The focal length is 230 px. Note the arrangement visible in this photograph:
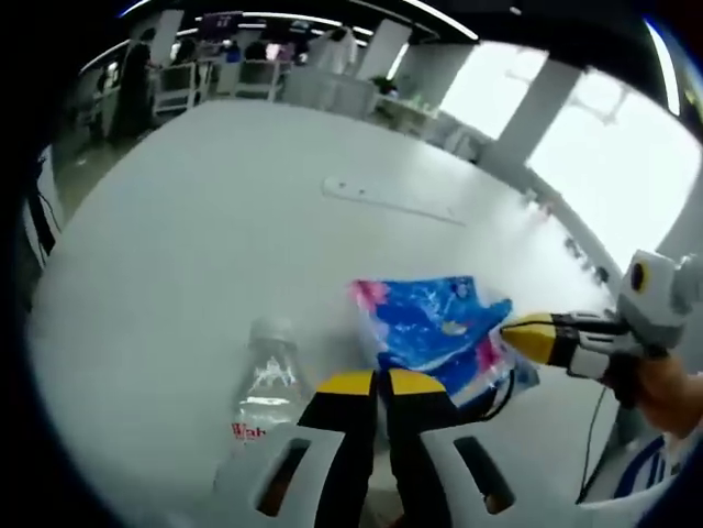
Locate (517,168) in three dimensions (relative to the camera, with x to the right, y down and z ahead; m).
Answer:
(1.709, -1.206, 2.203)

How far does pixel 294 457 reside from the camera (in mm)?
48

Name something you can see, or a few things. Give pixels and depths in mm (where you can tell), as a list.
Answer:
- clear water bottle (261, 382)
- blue plastic package (431, 327): 159 mm
- white power strip (390, 200): 391 mm
- white table (197, 230): 202 mm

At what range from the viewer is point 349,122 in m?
0.686

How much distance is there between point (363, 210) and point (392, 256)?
93 millimetres

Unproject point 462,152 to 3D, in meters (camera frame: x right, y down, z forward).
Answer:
(1.122, -1.488, 2.529)

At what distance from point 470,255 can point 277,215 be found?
1.008ft

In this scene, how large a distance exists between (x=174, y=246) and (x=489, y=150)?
317.4cm

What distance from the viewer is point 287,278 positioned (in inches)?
8.42

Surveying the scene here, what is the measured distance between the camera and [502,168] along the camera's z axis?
7.678ft

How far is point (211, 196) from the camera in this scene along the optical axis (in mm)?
242

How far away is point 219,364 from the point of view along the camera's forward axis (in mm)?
138

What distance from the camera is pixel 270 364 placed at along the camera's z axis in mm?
120

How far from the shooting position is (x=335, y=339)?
0.634ft

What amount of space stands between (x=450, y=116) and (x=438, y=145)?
20.23 inches

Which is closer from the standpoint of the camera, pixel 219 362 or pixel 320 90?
pixel 219 362

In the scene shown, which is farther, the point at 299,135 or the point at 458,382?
the point at 299,135

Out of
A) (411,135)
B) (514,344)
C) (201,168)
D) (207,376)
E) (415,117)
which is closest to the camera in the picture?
(207,376)
